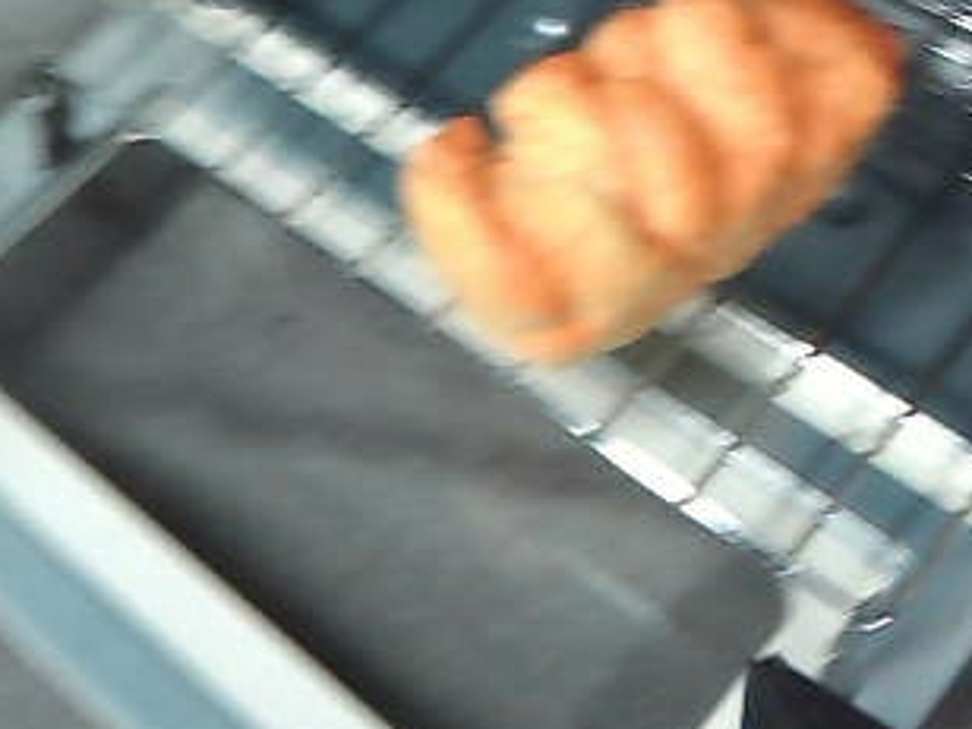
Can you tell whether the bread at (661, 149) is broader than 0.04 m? yes
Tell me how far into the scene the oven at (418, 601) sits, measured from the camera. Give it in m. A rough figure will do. 0.37
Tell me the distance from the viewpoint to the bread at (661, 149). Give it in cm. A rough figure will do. 29
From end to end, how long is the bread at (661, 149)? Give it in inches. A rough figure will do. 4
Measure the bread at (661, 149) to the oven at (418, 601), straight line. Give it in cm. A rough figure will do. 14
